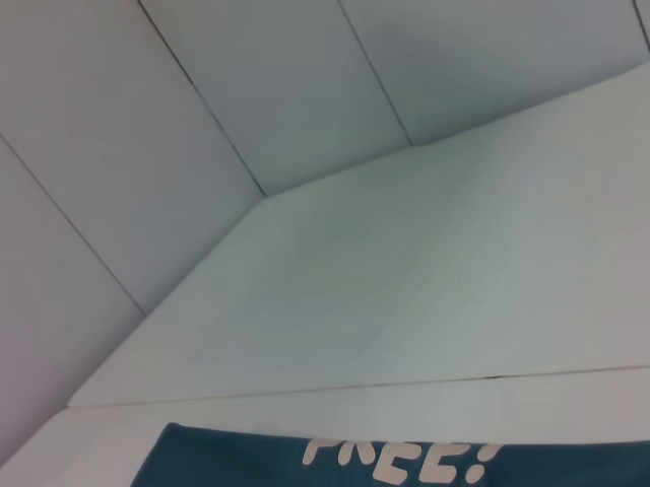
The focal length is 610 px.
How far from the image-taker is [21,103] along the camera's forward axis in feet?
3.261

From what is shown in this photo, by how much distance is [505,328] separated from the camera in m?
0.525

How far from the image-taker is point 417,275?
684 millimetres

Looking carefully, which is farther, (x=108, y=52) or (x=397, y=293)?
(x=108, y=52)

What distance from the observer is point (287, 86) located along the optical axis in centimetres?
113.3

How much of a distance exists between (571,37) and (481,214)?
0.317 m

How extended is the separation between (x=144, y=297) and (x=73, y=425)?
1.004 ft

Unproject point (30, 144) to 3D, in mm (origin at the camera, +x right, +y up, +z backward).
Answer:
(-480, 164, -996)

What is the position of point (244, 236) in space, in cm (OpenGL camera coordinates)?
(-16.5, 1.9, -117.2)

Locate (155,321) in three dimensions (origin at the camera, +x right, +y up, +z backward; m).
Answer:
(-0.291, -0.124, -1.030)

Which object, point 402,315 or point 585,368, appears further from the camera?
point 402,315

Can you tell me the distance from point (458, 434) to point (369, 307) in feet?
0.805

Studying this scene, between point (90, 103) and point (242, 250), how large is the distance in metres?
0.365

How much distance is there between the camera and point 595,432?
390 mm

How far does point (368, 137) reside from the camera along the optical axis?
3.655 ft

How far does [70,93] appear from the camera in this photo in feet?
3.472

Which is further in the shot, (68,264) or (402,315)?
(68,264)

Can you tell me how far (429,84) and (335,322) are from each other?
0.484 m

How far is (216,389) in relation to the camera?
71.0cm

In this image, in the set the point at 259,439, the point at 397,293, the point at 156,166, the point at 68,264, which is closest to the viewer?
the point at 259,439

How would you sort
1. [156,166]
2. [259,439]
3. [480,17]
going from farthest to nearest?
[156,166], [480,17], [259,439]

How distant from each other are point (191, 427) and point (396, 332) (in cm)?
24.8

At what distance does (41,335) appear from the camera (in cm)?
96.7
